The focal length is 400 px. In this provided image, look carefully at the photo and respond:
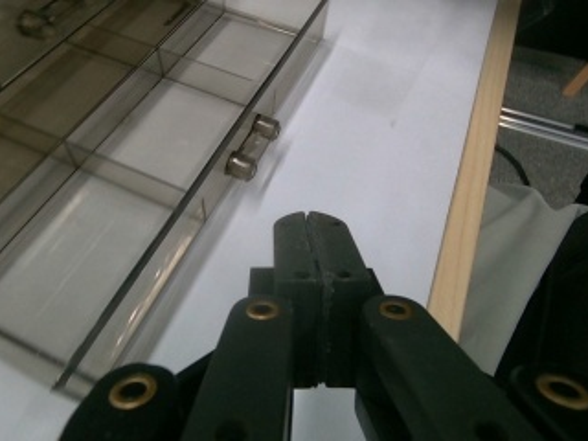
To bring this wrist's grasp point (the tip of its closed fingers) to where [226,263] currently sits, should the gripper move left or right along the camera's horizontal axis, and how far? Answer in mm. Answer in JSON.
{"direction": "left", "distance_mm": 30}

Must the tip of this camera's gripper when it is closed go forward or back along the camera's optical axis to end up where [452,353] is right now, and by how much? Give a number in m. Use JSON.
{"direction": "back", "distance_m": 0.054}

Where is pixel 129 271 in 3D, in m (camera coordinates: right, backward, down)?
(-0.066, -0.154, 0.020)

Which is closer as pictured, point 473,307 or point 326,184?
point 326,184

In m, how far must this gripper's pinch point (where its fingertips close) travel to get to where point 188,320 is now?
0.06

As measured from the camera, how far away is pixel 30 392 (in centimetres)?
12.8

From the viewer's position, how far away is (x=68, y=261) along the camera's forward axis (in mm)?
153

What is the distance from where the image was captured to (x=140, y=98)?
20.5cm

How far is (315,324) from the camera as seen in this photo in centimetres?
7.4

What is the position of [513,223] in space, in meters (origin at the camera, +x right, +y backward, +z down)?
(0.156, -0.293, 0.002)

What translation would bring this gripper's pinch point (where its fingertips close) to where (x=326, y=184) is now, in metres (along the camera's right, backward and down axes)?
(0.012, -0.074, -0.024)

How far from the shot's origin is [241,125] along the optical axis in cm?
16.8

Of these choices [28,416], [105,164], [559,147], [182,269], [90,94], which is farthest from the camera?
[559,147]

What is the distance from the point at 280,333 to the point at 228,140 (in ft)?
0.38

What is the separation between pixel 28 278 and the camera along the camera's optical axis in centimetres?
14.8

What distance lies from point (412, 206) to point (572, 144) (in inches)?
50.02

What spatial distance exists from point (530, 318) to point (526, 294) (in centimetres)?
1.6

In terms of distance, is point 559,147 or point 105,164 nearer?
point 105,164

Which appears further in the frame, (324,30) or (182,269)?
(324,30)

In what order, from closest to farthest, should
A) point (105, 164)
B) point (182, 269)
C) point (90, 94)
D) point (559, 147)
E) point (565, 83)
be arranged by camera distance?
point (182, 269)
point (105, 164)
point (90, 94)
point (559, 147)
point (565, 83)

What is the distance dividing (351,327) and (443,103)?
0.620ft

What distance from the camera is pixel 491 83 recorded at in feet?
0.81

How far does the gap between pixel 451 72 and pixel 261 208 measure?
0.15 metres

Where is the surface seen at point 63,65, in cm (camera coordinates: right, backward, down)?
(-12.7, -21.0, -8.6)

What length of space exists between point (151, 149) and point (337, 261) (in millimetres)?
139

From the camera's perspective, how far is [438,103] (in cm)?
22.6

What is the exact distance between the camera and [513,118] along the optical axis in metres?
1.22
